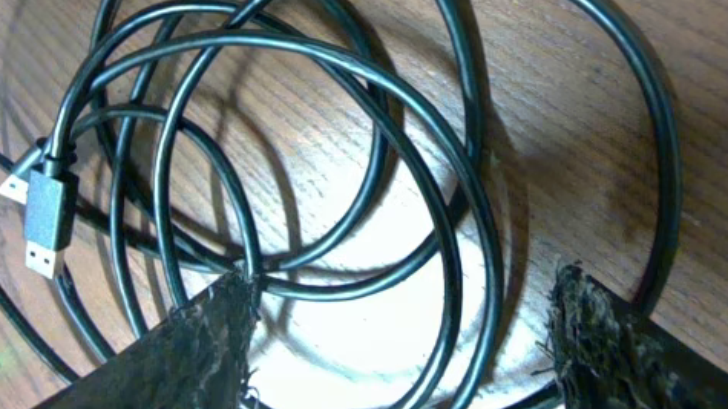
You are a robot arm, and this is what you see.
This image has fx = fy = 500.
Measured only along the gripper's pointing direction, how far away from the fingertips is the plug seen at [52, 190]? 2.1in.
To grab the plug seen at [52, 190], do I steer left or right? Left.
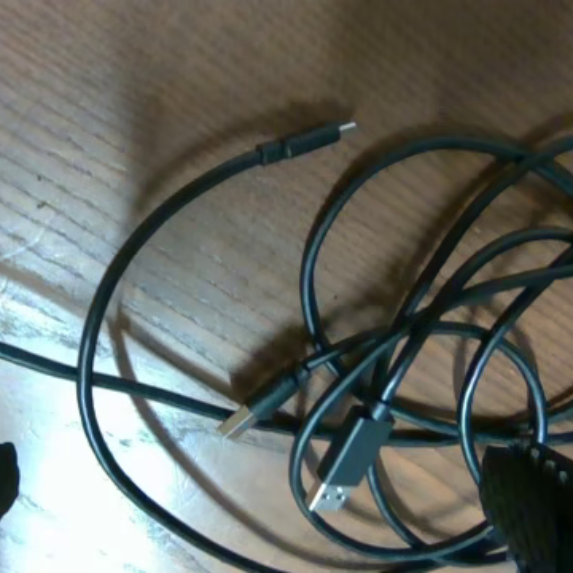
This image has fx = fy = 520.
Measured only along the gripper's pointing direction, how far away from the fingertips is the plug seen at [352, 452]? 2.5in.
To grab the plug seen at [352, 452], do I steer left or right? Right.
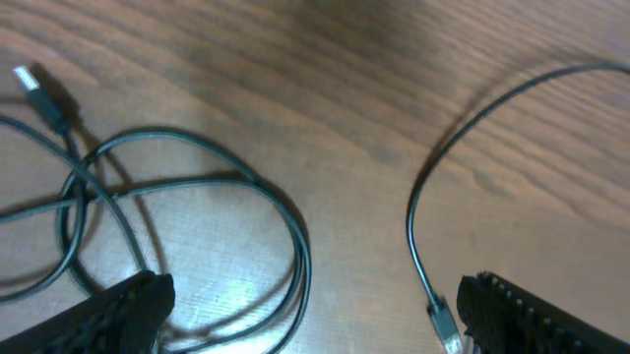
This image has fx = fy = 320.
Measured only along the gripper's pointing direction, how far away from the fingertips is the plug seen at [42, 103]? 3.5in.
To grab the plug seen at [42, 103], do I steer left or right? Left.
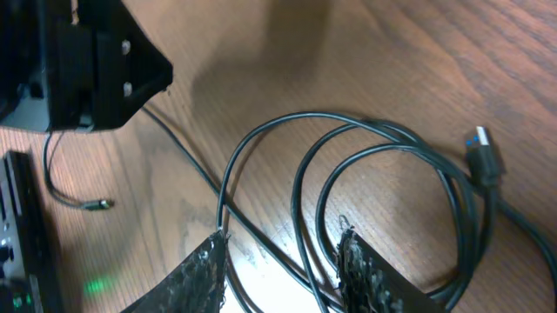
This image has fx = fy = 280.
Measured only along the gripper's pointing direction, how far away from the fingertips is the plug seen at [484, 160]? 2.9in.
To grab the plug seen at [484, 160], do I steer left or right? Right.
